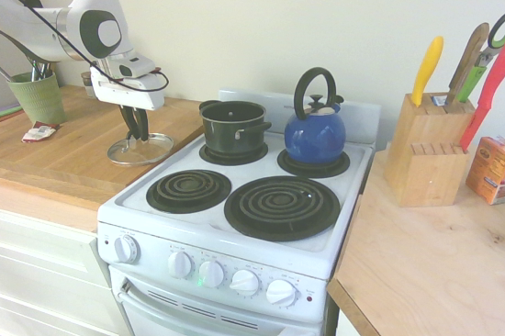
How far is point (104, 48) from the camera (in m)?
0.692
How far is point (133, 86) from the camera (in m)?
0.814
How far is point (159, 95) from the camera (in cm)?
81.9
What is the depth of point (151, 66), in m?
0.798
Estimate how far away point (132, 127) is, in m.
0.912
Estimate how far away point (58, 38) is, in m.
0.664
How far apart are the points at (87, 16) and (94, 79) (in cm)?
22.9
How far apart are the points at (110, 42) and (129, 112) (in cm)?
21.4
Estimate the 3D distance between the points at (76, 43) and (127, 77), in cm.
13.3
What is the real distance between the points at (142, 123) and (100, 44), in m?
0.228
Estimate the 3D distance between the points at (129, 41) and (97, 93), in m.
0.171
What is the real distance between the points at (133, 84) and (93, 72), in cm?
12.6
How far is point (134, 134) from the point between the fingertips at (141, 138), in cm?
1.9
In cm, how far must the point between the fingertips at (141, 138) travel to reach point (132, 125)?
3.8
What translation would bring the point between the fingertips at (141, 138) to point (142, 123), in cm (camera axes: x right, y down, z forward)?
1.9, -2.8, -4.5
